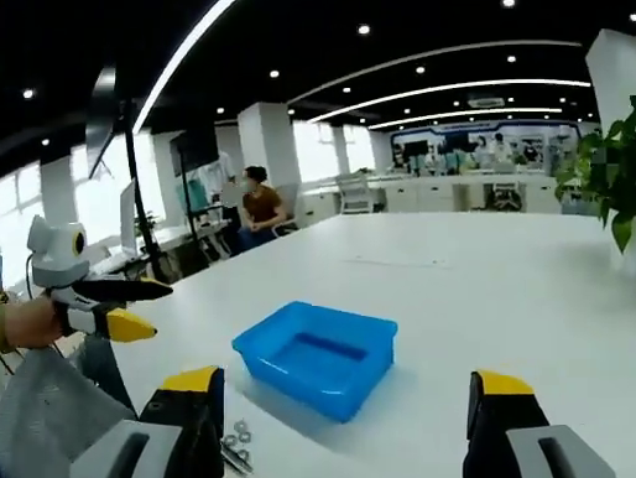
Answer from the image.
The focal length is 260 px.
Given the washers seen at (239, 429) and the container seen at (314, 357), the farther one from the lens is the container.
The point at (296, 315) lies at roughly 352 millimetres from the camera.
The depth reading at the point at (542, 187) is 1851 millimetres.
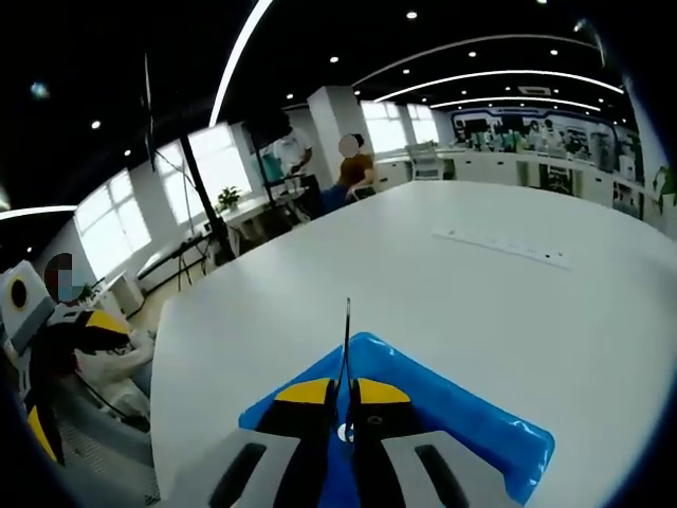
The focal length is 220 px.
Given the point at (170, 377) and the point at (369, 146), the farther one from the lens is the point at (369, 146).
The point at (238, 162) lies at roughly 3680 millimetres from the camera.
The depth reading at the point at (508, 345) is 167 millimetres.
